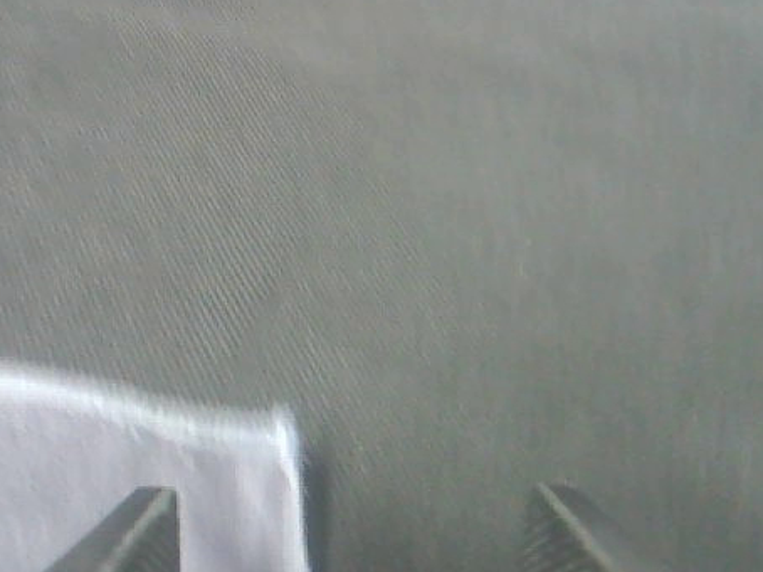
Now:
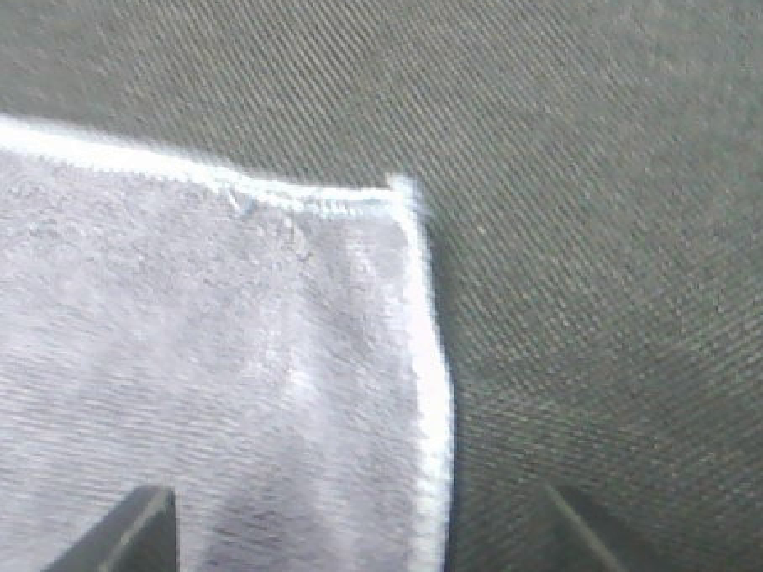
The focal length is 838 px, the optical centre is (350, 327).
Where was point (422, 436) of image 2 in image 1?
out of view
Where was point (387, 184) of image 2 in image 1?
[269, 419]
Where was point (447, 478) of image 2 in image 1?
out of view
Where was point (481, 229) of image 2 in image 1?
[353, 468]
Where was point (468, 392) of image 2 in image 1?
out of view
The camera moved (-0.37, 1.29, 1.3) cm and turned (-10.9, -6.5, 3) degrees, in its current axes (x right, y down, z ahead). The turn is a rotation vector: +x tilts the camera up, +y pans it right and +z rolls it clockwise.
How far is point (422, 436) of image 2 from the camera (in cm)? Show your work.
Match in image 1: out of view, so can't triangulate
Depth by eye ≈ 13.4 cm
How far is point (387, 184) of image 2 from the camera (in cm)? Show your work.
Match in image 1: (269, 419)
Lens distortion: small
Corrected for the turn = (269, 419) rotated by (10.9, 6.5, -3) degrees = (365, 261)
Shift in y = 261 - 184 = 77 px
Pixels from centre = 261 - 327 = -66 px
Depth = (focal length · move down - pixels from centre · move ahead) / shift = (838 · 1.29 - (-66) · 1.3) / 77 = (1081.02 - (-85.8)) / 77 = 1166.82 / 77 = 15.2 cm
